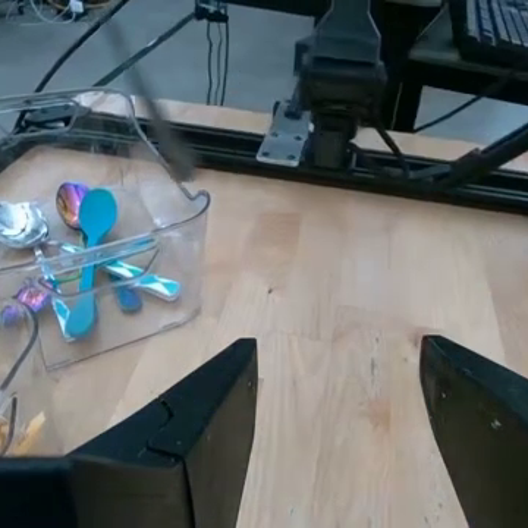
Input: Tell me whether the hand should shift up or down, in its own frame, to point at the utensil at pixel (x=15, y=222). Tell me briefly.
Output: Move down.
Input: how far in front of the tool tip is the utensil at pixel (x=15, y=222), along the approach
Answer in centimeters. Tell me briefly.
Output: Roughly 31.6 centimetres ahead of the tips.
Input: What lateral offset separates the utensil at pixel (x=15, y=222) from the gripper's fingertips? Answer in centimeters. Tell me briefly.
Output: 26.0 centimetres to the left, approximately.
